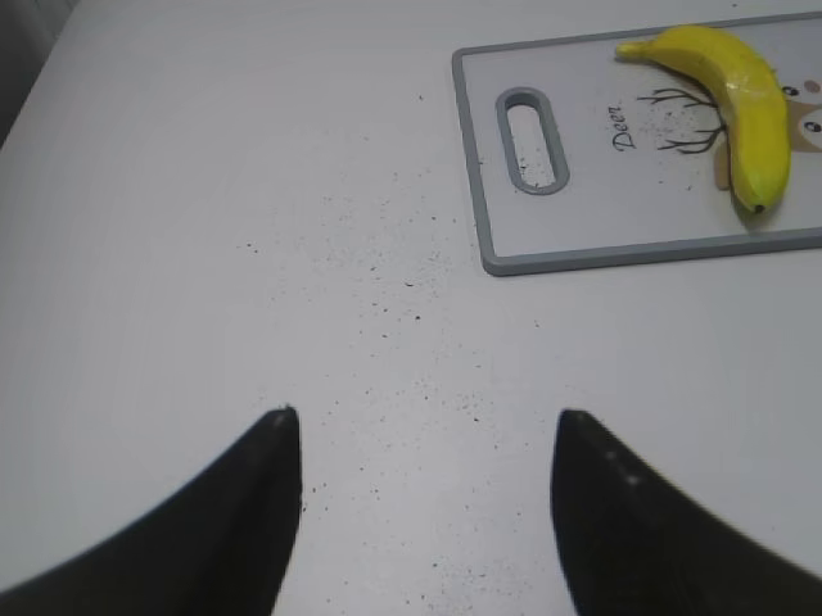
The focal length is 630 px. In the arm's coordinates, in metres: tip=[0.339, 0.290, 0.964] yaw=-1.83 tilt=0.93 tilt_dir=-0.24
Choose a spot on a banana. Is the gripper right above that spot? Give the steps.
Banana: pixel (743, 86)
Where the gripper would land: (426, 601)
Gap right in the picture: about 0.210 m
Gap up in the picture: about 0.306 m
Picture right, in the arm's axes = (cos(yaw), sin(yaw)) = (cos(-1.83), sin(-1.83)) = (-0.256, -0.967)
Picture up, in the arm's axes = (-sin(yaw), cos(yaw)) = (0.967, -0.256)
Move = gap right * picture right + gap up * picture up = 0.210 * (-0.256, -0.967) + 0.306 * (0.967, -0.256) = (0.242, -0.281) m
Target = tip + move = (0.339, 0.290) + (0.242, -0.281) = (0.581, 0.009) m
Distance to move = sqrt(0.242^2 + (-0.281)^2) = 0.371 m
Lined up (within 0.02 m)? 0.371 >= 0.02, so no
